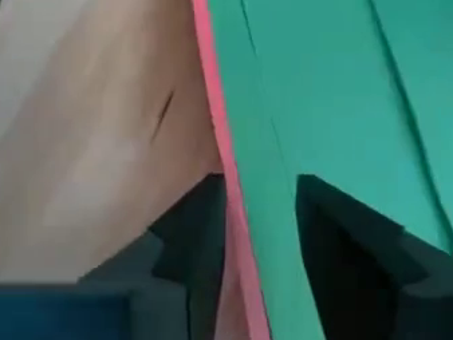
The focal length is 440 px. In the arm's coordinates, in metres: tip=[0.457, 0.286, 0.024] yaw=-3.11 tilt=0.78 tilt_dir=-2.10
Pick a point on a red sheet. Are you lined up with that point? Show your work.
Red sheet: pixel (224, 150)
Where the gripper would land if lowered vertically: (207, 209)
Offset right in the image ≈ 0.005 m
Offset up in the image ≈ 0.020 m
Image right, in the arm's axes = (cos(yaw), sin(yaw)) = (cos(-3.11), sin(-3.11)) = (-1.000, -0.032)
Image up, in the arm's axes = (-sin(yaw), cos(yaw)) = (0.032, -1.000)
Move = offset right × image right + offset up × image up = 0.005 × (-1.000, -0.032) + 0.020 × (0.032, -1.000) = (-0.004, -0.020) m
Goal = tip + move = (0.457, 0.286) + (-0.004, -0.020) = (0.453, 0.266) m
Length of the move = √((-0.004)² + (-0.020)²) = 0.02040 m
Lined up (within 0.02 m)? 0.02040 ≥ 0.02, so no
